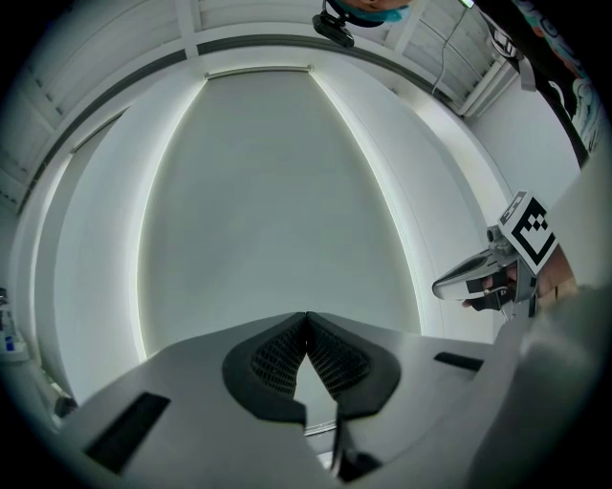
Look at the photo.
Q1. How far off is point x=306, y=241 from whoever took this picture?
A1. 35.2 centimeters

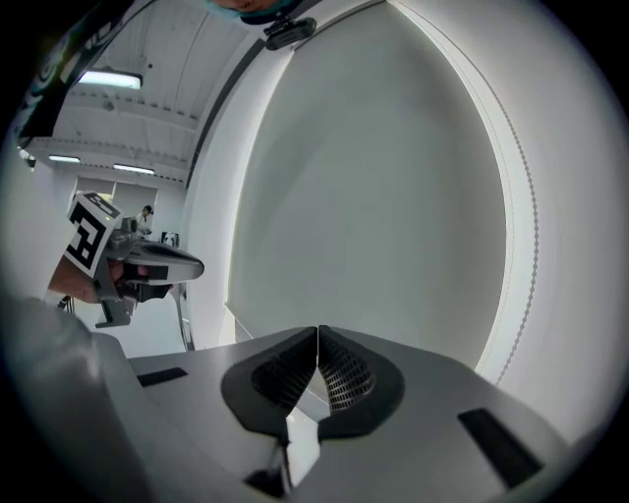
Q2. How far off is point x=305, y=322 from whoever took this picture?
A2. 30.1 centimeters

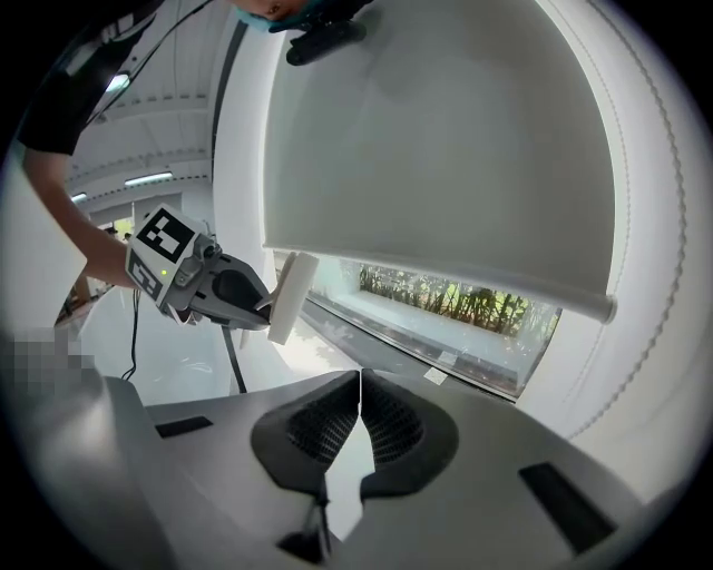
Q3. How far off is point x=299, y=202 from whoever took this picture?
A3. 33.1 centimeters

